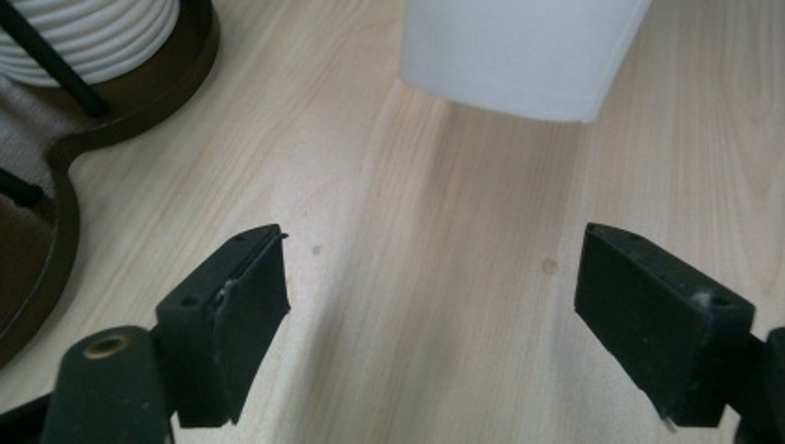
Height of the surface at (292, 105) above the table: 0.000 m.
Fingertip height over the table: 0.031 m.
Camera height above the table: 0.137 m.
